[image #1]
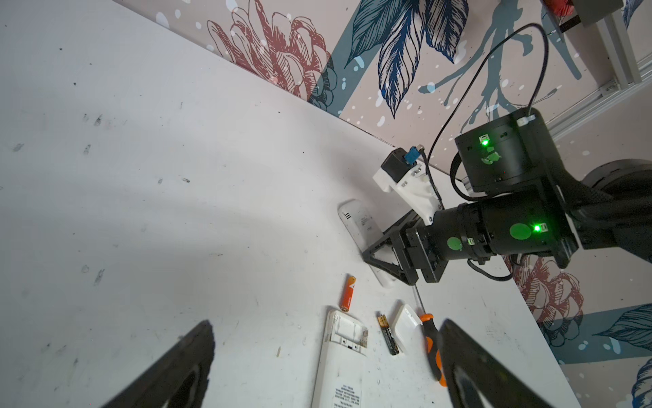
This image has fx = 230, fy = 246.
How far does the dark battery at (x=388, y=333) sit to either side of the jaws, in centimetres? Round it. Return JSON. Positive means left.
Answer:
{"left_cm": -8}
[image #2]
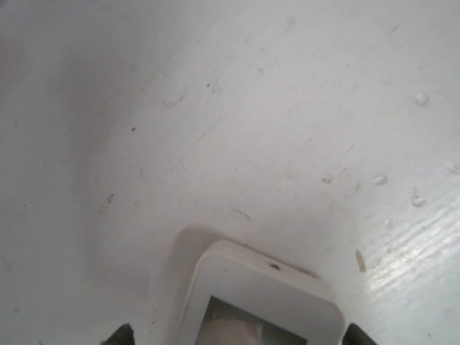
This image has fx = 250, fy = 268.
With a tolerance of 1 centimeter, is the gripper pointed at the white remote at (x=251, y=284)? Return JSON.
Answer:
{"result": false}
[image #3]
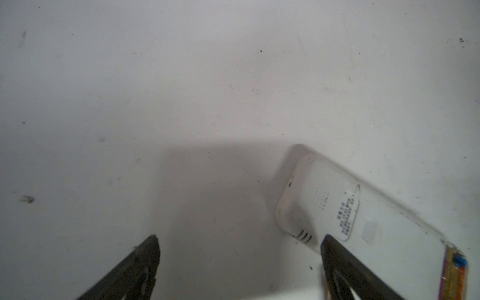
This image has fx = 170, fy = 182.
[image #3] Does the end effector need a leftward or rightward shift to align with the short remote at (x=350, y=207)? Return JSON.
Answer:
{"result": "right"}
